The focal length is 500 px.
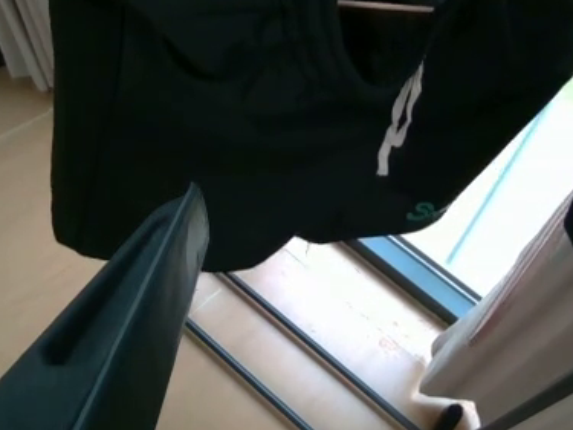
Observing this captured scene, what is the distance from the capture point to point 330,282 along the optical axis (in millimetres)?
1337

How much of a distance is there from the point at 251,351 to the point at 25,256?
0.59m

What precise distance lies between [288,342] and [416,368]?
330mm

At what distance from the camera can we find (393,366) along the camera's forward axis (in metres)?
1.20

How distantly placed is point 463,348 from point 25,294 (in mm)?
987

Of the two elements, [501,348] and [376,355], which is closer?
[501,348]

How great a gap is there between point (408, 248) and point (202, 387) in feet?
2.15

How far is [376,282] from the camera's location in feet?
4.41

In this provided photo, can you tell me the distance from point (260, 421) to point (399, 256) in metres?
0.56

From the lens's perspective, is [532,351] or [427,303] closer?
[532,351]

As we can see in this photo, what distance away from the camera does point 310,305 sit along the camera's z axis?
4.243 feet

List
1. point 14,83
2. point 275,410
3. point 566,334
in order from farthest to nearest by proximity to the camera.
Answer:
point 14,83
point 275,410
point 566,334

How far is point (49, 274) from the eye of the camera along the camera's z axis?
48.97 inches

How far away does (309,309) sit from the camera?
4.223 feet

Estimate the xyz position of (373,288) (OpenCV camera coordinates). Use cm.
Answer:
(24.3, 20.2, 133.3)

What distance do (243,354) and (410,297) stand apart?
471mm

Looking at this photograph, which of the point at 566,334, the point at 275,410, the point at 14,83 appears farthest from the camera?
the point at 14,83

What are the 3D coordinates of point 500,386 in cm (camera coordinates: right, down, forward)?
(42.0, 33.7, 90.8)

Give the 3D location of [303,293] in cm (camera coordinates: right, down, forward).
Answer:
(5.0, 20.8, 131.4)

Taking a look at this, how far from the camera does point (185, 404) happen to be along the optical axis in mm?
1140

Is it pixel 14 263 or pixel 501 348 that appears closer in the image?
pixel 501 348

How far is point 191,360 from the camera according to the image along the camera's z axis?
3.925 ft

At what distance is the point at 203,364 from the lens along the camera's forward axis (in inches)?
46.87
